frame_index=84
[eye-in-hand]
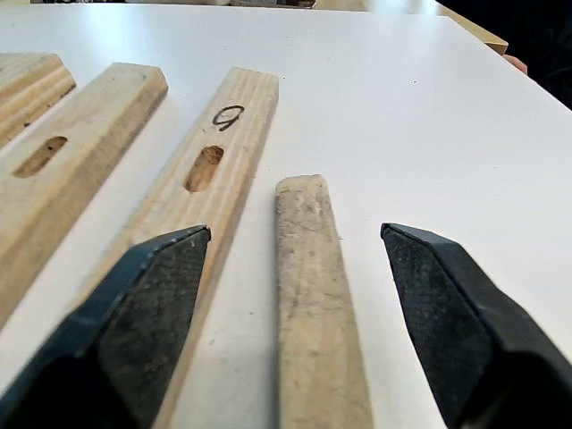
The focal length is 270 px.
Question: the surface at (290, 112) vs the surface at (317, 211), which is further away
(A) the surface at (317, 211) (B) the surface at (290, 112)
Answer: (B) the surface at (290, 112)

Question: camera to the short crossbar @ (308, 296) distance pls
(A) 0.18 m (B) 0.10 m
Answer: (B) 0.10 m

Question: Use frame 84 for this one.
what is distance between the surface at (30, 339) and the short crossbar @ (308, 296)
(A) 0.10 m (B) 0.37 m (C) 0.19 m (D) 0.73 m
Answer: (A) 0.10 m

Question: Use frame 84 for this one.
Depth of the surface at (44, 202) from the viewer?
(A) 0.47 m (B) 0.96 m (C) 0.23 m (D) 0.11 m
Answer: (D) 0.11 m

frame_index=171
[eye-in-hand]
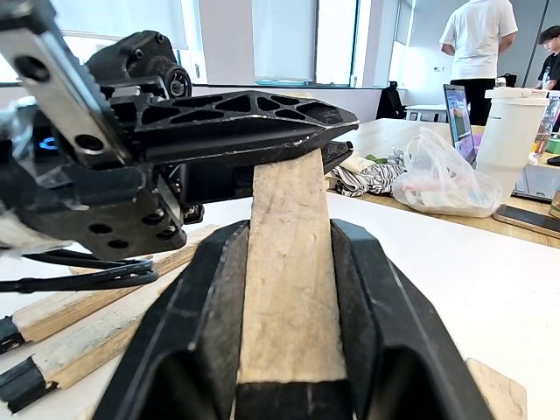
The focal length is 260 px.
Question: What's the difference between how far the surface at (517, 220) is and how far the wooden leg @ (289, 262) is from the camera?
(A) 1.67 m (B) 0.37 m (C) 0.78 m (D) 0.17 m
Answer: (B) 0.37 m

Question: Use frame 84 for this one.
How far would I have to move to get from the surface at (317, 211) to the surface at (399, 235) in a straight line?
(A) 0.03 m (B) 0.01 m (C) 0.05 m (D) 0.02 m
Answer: (C) 0.05 m

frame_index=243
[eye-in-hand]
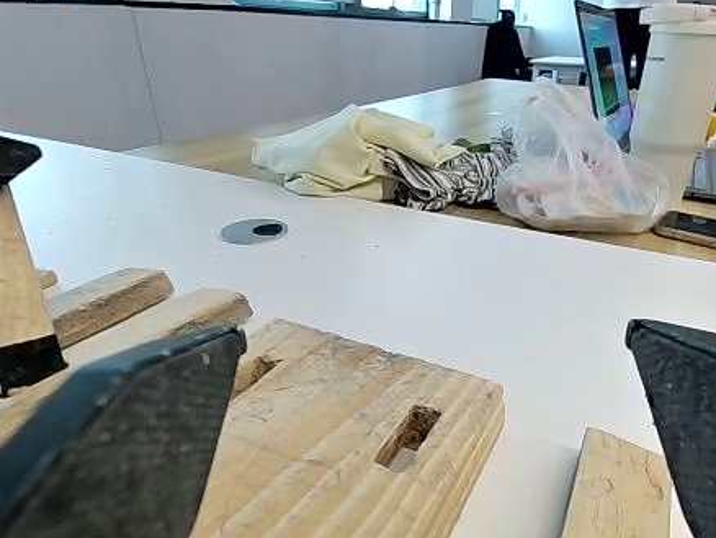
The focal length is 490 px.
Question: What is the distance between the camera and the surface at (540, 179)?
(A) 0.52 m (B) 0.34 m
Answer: (A) 0.52 m

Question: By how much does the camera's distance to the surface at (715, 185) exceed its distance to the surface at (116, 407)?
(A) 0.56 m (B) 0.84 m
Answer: (A) 0.56 m

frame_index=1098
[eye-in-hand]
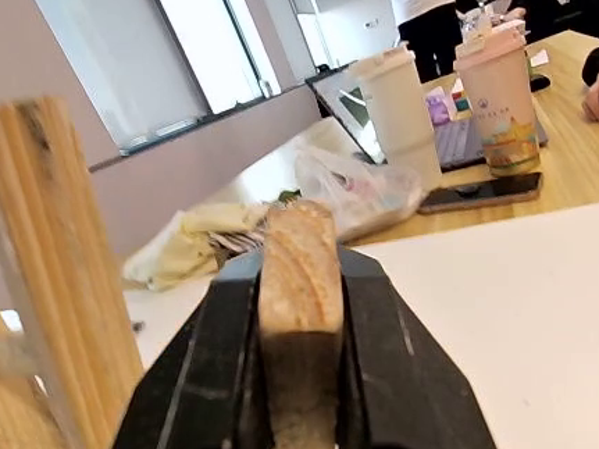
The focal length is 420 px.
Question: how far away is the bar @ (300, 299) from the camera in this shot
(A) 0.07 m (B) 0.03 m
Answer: (A) 0.07 m

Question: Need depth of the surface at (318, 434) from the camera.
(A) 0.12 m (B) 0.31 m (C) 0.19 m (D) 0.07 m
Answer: (D) 0.07 m

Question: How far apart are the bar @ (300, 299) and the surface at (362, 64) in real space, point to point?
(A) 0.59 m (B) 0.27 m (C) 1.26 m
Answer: (A) 0.59 m

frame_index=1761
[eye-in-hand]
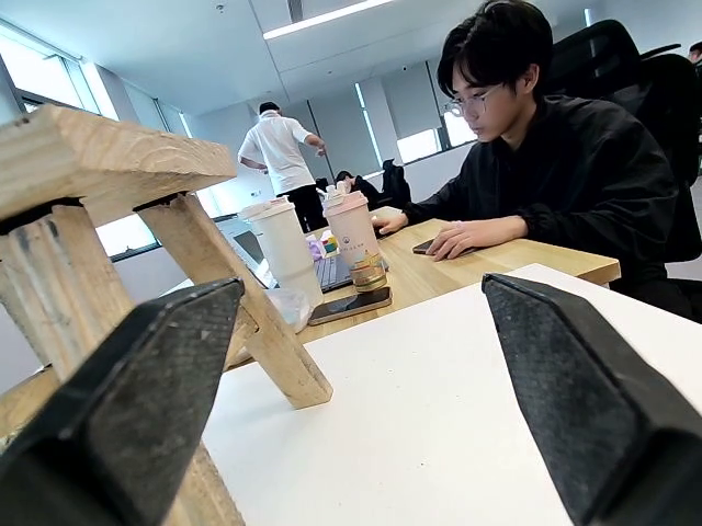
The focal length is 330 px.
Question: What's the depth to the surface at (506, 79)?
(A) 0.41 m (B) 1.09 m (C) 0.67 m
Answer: (C) 0.67 m

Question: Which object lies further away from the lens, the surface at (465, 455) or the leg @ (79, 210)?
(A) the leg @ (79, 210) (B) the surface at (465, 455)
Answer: (B) the surface at (465, 455)

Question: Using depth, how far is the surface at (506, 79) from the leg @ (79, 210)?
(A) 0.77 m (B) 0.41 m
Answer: (A) 0.77 m

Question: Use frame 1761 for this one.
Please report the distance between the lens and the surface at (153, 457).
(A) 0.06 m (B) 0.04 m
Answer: (A) 0.06 m

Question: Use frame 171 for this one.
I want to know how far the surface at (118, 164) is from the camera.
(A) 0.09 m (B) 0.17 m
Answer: (A) 0.09 m

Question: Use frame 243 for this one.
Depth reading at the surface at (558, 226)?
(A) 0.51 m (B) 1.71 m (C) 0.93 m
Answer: (A) 0.51 m

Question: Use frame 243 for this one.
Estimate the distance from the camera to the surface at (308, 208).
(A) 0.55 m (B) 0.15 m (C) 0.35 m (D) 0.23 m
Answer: (A) 0.55 m

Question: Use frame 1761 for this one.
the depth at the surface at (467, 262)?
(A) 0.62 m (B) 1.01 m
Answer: (A) 0.62 m

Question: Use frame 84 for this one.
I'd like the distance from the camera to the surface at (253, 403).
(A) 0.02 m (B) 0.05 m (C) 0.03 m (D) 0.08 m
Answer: (D) 0.08 m

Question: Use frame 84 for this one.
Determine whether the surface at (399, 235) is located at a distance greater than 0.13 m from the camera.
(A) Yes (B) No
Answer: (B) No

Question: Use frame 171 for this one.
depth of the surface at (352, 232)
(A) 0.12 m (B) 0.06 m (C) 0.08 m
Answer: (C) 0.08 m

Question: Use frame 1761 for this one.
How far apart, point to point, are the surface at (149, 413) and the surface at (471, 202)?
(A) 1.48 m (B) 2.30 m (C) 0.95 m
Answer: (C) 0.95 m

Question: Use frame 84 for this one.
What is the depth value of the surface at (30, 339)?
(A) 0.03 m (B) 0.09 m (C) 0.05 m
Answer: (B) 0.09 m

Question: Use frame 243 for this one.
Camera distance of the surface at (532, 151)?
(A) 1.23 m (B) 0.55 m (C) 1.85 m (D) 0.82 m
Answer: (B) 0.55 m

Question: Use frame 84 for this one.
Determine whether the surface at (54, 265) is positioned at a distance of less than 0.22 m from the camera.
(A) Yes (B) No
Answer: (A) Yes

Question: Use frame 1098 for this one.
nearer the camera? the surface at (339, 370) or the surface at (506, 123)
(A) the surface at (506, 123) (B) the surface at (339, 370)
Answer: (B) the surface at (339, 370)

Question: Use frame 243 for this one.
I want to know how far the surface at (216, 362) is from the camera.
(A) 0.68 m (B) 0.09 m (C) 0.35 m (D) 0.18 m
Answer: (B) 0.09 m

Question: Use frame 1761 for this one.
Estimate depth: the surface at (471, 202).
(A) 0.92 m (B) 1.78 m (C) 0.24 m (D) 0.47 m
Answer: (A) 0.92 m

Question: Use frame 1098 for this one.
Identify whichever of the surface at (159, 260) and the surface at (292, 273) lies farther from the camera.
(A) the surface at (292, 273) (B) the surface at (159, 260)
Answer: (B) the surface at (159, 260)

